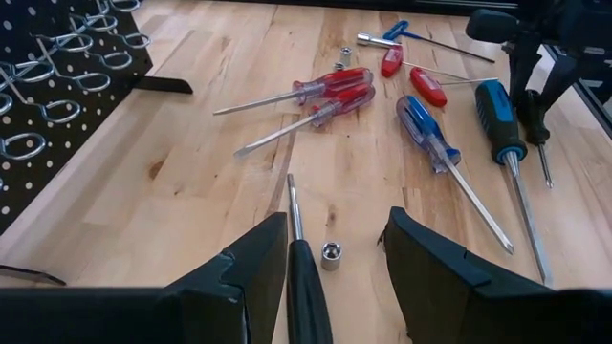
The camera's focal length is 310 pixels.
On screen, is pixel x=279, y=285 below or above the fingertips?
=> In the image, pixel x=279, y=285 is below the fingertips.
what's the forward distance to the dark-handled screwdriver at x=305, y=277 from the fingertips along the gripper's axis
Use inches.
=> Approx. 3.6 in.
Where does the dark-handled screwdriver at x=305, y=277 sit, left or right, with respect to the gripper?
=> I'd say left.
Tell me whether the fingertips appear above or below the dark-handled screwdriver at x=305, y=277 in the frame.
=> In the frame, the fingertips are above the dark-handled screwdriver at x=305, y=277.
